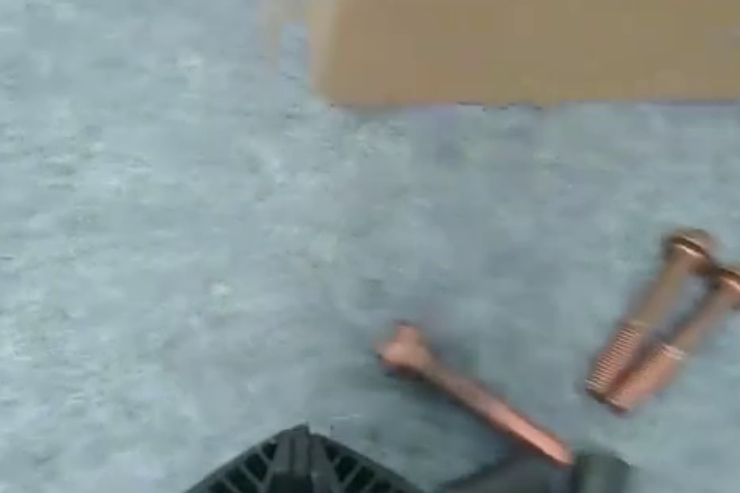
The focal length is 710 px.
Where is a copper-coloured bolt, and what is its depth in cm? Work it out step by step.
Location: (689, 248)
Endpoints: (589, 372), (704, 232)
Size in pixels = sqrt((704 - 589)^2 + (372 - 232)^2) = 181 px
Physical size ≈ 6.7 cm
Distance from the camera = focal length * physical size / size in pixels = 710 * 6.7 / 181 = 26.3 cm
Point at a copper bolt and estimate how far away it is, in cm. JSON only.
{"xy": [739, 288], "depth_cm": 26.0}
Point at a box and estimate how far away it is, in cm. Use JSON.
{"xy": [410, 24], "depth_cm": 23.7}
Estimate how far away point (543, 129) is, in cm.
28.6
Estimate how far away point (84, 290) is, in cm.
24.1
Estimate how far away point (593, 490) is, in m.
0.230
